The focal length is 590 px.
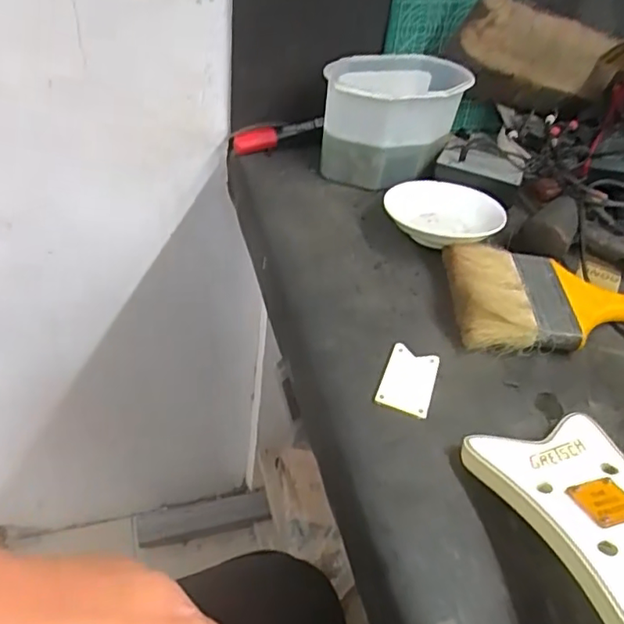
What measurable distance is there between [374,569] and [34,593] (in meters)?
0.194

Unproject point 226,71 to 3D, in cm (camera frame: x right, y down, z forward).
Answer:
(-8.3, -23.2, 57.3)

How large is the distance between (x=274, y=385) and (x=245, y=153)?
366 mm

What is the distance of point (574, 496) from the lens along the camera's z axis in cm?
32.9

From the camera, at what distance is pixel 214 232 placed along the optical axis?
688 mm

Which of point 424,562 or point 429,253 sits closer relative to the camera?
point 424,562

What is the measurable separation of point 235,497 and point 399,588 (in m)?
0.819

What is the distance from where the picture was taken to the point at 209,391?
2.932ft

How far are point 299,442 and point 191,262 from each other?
0.322m

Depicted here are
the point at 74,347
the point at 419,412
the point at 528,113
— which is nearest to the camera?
the point at 419,412

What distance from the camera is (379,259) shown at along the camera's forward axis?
0.508 metres

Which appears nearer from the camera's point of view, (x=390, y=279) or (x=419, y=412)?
(x=419, y=412)

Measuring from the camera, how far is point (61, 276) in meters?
0.683

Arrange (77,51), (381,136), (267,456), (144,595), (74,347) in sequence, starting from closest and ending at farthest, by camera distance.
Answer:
(144,595), (77,51), (381,136), (74,347), (267,456)

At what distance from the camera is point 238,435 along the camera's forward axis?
3.222ft

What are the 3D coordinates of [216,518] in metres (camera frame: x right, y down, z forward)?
(-0.176, 0.383, 1.101)

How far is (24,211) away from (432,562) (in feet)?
1.695

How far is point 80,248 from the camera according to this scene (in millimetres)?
660

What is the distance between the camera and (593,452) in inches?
14.44

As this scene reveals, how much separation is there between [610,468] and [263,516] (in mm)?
842

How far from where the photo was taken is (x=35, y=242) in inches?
25.29

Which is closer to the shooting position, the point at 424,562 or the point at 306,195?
the point at 424,562

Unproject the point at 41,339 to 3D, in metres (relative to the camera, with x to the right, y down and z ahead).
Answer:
(-0.339, 0.035, 0.744)
